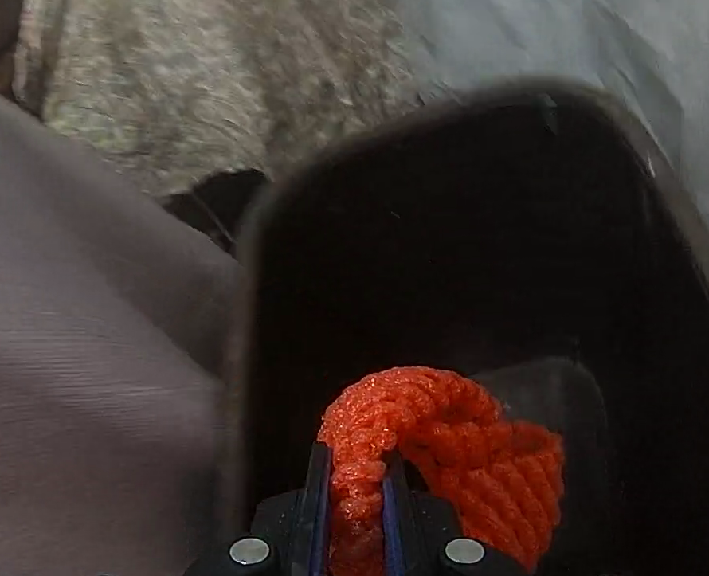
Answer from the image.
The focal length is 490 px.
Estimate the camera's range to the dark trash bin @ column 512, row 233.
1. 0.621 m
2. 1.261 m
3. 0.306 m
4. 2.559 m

3

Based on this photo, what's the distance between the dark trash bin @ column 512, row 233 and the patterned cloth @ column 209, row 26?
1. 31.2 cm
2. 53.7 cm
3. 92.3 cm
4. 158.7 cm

2

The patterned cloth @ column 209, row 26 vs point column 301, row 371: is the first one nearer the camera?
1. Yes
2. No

2

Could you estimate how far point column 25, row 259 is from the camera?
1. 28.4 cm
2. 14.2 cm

2

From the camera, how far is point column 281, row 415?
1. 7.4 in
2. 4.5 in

1

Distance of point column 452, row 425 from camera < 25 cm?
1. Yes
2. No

1

